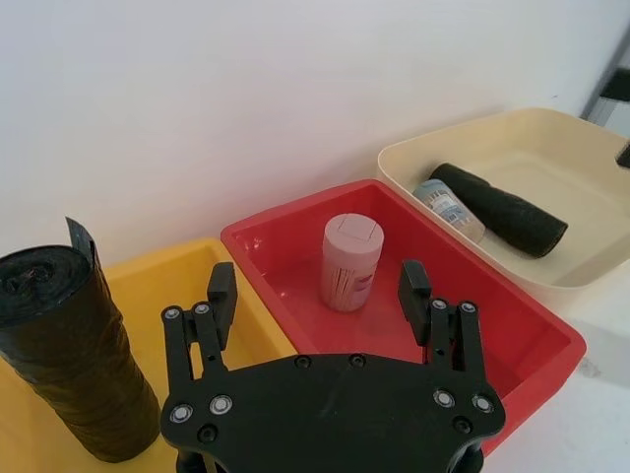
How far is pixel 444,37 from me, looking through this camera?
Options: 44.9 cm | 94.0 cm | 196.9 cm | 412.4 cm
44.9 cm
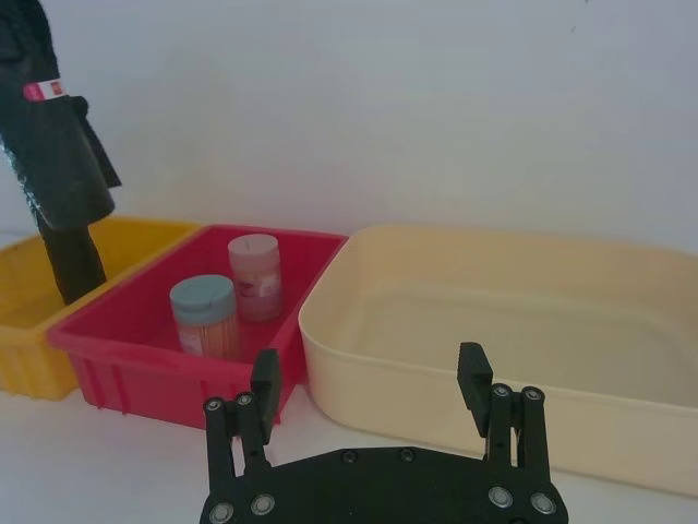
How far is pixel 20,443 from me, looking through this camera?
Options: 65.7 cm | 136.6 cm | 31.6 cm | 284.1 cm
31.6 cm
